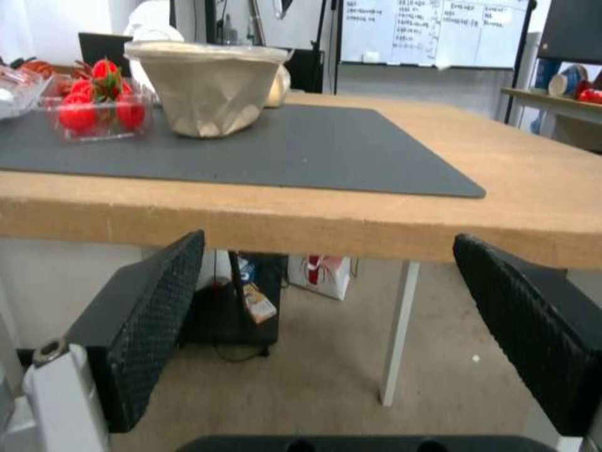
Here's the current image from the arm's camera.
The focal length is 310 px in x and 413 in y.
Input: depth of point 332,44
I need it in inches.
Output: about 99.1 in
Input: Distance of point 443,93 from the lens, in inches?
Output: about 109.5 in
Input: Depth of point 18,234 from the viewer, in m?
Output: about 0.180 m
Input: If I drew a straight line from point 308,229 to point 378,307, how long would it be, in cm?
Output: about 130.3 cm
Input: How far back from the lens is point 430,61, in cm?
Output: about 243.1 cm
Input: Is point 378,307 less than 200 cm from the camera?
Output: yes
